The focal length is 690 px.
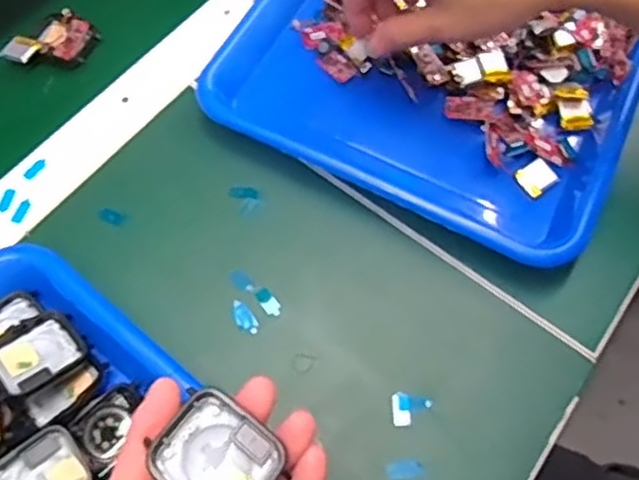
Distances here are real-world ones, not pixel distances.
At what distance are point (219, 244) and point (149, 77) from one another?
13.4 centimetres

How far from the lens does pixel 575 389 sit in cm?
37.2

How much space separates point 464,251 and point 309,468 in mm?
178

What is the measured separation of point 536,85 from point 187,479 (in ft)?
1.014

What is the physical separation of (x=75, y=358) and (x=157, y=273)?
64 mm

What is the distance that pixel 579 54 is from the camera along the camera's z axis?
429mm

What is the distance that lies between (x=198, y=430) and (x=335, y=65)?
0.263 m

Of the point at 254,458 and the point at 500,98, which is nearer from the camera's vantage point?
the point at 254,458

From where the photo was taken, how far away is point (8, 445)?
1.125 ft

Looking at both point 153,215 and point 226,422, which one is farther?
point 153,215

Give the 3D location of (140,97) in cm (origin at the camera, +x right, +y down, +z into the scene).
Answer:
(-11.8, -9.5, 44.6)

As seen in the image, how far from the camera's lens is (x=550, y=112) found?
1.413ft

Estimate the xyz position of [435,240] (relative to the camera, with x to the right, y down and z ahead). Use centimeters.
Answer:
(6.8, -0.1, 40.3)

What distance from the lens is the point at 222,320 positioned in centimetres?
39.0

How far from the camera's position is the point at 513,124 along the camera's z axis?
16.89 inches

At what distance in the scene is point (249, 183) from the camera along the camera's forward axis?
0.422m

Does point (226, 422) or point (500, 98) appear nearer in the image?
point (226, 422)

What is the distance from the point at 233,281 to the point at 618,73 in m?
0.271

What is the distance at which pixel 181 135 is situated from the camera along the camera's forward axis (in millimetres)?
435

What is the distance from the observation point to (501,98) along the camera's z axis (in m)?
0.426

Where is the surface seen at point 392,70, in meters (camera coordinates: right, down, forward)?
(0.048, -0.111, 0.435)
